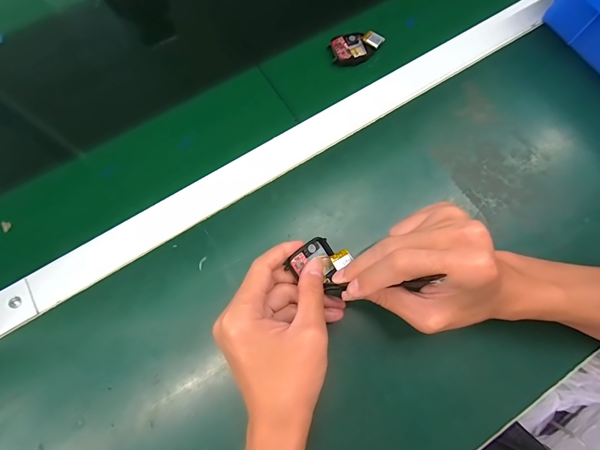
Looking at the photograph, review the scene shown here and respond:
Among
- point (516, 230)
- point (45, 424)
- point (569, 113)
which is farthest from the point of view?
point (569, 113)

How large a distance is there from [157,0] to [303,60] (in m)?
0.761

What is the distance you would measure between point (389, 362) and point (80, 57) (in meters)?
0.977

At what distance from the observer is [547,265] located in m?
0.262

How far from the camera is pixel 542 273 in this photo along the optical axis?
0.252 meters

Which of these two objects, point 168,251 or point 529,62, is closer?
point 168,251

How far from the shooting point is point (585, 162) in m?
0.336

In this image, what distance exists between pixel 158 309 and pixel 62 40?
829 mm

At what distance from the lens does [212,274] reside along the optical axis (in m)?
0.300

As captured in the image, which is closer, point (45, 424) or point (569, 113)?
point (45, 424)

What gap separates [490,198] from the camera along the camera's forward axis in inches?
12.67

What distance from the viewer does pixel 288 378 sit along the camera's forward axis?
21.3 centimetres

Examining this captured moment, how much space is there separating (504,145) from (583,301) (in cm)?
17.4

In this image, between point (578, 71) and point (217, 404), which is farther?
point (578, 71)

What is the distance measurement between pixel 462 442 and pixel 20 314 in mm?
400

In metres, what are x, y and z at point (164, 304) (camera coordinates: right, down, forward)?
(-0.125, 0.073, 0.291)

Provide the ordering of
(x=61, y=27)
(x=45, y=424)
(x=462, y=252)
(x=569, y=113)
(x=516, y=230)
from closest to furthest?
(x=462, y=252) → (x=45, y=424) → (x=516, y=230) → (x=569, y=113) → (x=61, y=27)

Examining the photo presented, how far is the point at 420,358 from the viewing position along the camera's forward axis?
28.1cm

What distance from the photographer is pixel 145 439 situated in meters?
0.261

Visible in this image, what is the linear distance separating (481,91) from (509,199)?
0.130 metres

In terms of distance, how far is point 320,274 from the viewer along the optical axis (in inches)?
10.31

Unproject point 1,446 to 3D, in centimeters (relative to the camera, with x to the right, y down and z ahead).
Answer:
(-24.6, 18.3, 26.1)

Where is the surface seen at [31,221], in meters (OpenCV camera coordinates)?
(-0.282, -0.004, 0.333)
